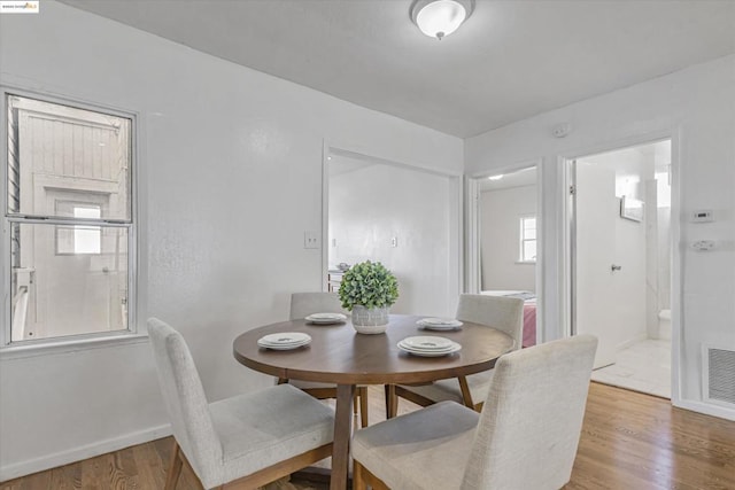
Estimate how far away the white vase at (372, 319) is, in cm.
169.2
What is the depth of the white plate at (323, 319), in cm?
200.0
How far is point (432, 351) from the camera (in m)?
1.328
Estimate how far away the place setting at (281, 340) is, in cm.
147.7
